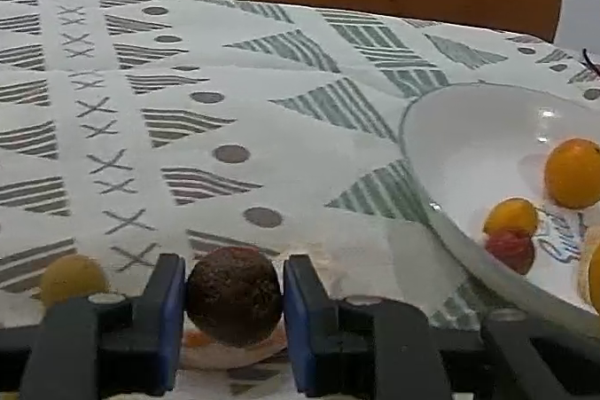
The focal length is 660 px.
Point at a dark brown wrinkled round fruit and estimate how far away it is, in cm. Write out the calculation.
Pixel: (232, 288)
Opposite edges: (233, 247), (233, 346)
Size in the image = 346 - 247 = 99 px
True size ~ 2.1 cm
Depth = focal length * true size / size in the image = 660 * 2.1 / 99 = 14.0 cm
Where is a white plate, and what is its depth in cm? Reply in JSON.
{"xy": [478, 144], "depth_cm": 36.5}
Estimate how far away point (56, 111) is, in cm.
34.3
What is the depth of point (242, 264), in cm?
13.4
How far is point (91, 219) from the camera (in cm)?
27.2
